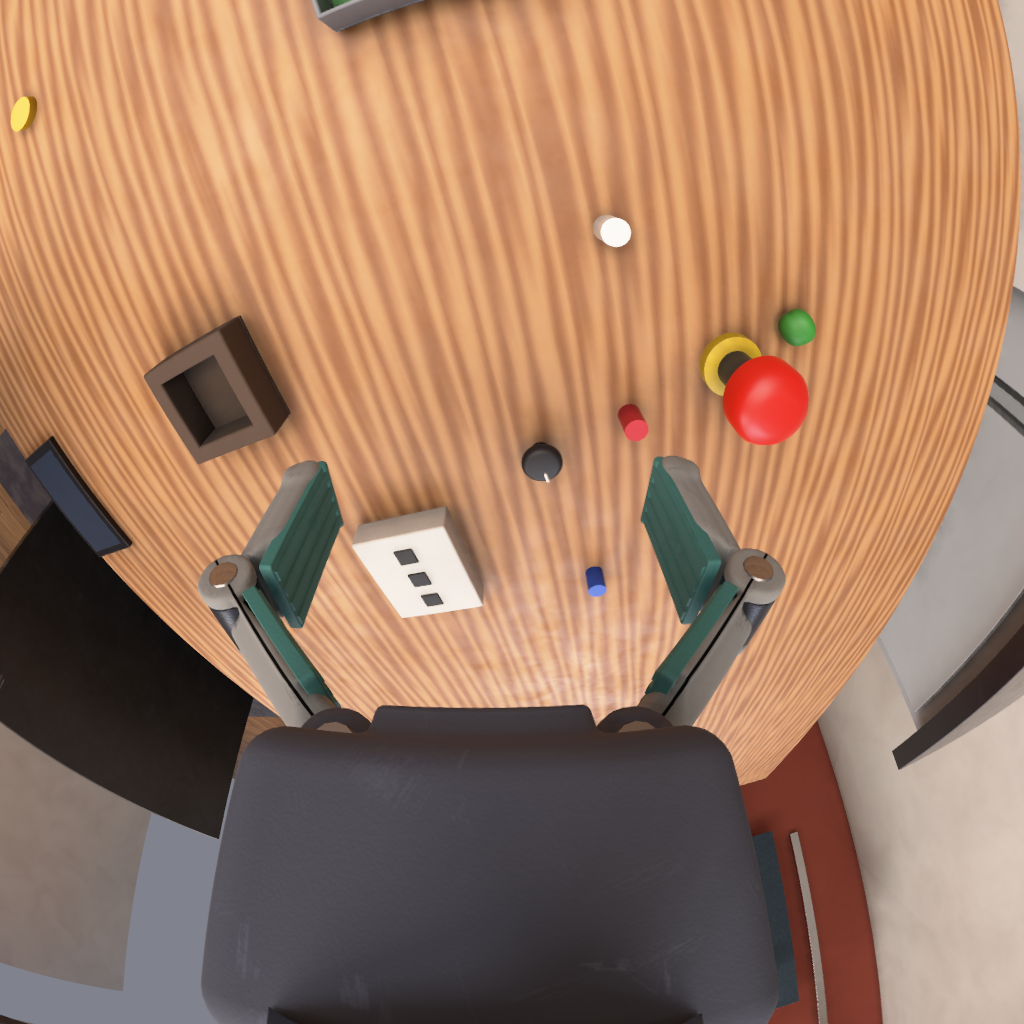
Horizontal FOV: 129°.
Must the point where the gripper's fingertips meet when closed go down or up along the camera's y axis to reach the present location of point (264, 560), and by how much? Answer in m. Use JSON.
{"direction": "down", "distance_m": 0.018}

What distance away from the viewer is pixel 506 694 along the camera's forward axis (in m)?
0.564

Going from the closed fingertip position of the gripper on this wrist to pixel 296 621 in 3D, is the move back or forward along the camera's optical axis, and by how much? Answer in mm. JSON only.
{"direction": "back", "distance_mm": 30}

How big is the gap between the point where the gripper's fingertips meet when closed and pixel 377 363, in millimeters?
178

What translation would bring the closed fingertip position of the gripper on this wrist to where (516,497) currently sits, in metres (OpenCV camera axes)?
(0.010, -0.004, 0.209)

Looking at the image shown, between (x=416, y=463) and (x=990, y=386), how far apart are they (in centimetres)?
55.5

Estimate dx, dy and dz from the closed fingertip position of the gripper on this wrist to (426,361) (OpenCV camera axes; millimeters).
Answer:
(-47, -87, 134)

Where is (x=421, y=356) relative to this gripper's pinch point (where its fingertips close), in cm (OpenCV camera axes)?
(-5.0, -9.0, 13.2)

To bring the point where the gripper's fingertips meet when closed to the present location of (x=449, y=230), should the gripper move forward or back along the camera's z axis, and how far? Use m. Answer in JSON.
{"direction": "forward", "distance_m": 0.081}

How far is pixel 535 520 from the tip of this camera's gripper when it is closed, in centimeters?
22.7

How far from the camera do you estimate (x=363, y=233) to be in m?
0.214

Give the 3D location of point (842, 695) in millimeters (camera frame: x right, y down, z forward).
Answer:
(1922, 1067, 2006)

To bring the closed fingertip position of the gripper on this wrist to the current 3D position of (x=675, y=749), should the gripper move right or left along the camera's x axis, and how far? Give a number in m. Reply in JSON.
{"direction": "right", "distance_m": 0.028}

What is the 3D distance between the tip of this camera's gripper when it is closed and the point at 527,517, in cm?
22.4

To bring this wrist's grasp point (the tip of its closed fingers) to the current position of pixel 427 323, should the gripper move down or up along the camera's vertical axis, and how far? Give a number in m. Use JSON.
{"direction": "up", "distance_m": 0.106}

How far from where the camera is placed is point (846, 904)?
1.392m

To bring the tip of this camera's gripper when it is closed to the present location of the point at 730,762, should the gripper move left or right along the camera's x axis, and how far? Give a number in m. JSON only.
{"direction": "right", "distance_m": 0.036}

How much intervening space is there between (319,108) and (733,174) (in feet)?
0.766

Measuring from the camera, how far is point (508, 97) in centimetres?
16.6

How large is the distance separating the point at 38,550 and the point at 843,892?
12.131 ft
